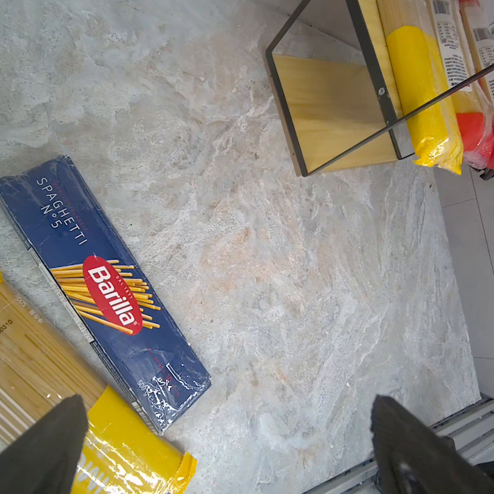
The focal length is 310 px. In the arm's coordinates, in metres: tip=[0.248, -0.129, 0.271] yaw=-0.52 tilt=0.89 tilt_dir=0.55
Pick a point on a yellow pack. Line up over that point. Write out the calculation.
Yellow pack: at (2, 372)
Spot straight below the gripper: (103, 351)
Error right in the picture ≈ -0.077 m
Error up in the picture ≈ -0.013 m
Picture right, in the arm's axes = (cos(yaw), sin(yaw)) = (cos(-0.52), sin(-0.52)) = (0.868, -0.497)
Picture up, in the arm's axes = (-sin(yaw), cos(yaw)) = (0.497, 0.868)
Move = error right × picture right + error up × picture up = -0.077 × (0.868, -0.497) + (-0.013) × (0.497, 0.868) = (-0.073, 0.027) m
Goal = tip + move = (0.248, -0.129) + (-0.073, 0.027) = (0.175, -0.102) m
Length of the move = √((-0.073)² + 0.027²) = 0.078 m
Lined up to begin with (within 0.02 m)? 0.078 ≥ 0.02, so no
